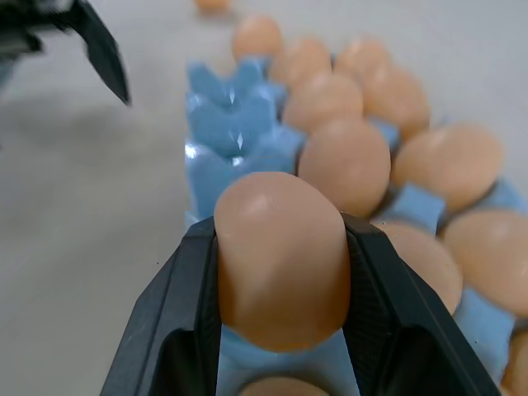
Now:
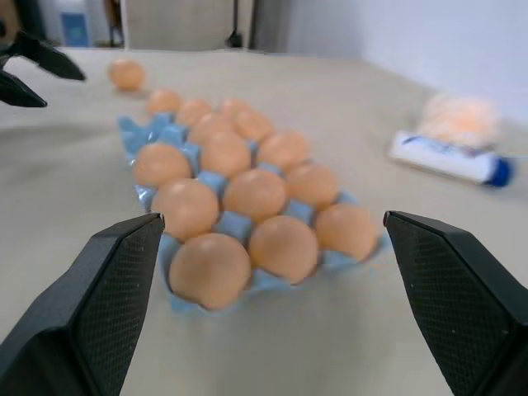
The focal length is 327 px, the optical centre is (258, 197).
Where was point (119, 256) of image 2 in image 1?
on the gripper
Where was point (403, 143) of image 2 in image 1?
out of view
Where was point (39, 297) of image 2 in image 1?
on the gripper
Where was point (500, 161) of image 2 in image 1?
out of view
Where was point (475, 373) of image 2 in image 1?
on the gripper
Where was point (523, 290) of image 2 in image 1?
on the gripper
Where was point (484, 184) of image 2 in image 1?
out of view
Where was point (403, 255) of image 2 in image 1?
on the gripper
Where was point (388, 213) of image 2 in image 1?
on the gripper
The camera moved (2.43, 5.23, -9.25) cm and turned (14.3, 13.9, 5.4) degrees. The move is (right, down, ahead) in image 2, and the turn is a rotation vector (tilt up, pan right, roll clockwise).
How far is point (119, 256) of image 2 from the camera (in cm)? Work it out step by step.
Match in image 1: it moves with the camera, so can't triangulate
Depth ≈ 7.1 cm
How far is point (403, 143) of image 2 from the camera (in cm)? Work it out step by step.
Match in image 1: out of view, so can't triangulate
Depth ≈ 39.5 cm
